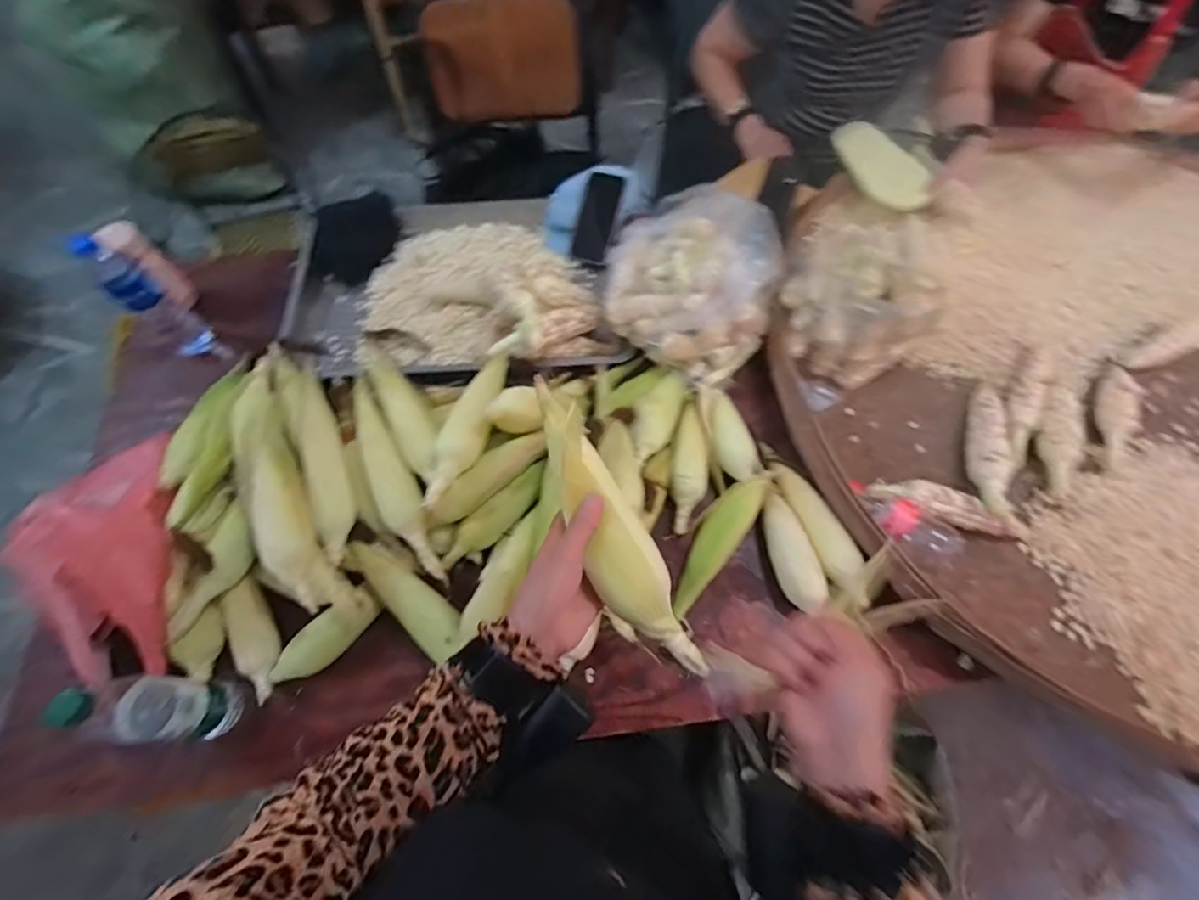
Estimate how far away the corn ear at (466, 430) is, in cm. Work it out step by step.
Opposite edges: (506, 353), (428, 510)
Actual size parallel to the image plane ~ 23.8 cm
Size in the image = sqrt((506 - 428)**2 + (510 - 353)**2) = 175 px
Focal length ~ 540 px
Distance = focal length * actual size / size in the image = 540 * 23.8 / 175 = 73.4 cm
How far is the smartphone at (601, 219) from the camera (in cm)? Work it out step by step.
Opposite edges: (609, 173), (585, 263)
Actual size parallel to the image plane ~ 17.4 cm
Size in the image = sqrt((609 - 585)**2 + (263 - 173)**2) = 93 px
Distance = focal length * actual size / size in the image = 540 * 17.4 / 93 = 101.0 cm
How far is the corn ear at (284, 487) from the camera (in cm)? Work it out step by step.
Opposite edges: (250, 374), (317, 611)
Actual size parallel to the image plane ~ 32.2 cm
Size in the image = sqrt((317 - 250)**2 + (611 - 374)**2) = 246 px
Distance = focal length * actual size / size in the image = 540 * 32.2 / 246 = 70.7 cm
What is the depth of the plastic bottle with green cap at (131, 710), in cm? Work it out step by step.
Opposite edges: (40, 716), (245, 704)
Actual size parallel to the image plane ~ 22.7 cm
Size in the image = sqrt((245 - 40)**2 + (716 - 704)**2) = 205 px
Distance = focal length * actual size / size in the image = 540 * 22.7 / 205 = 59.8 cm
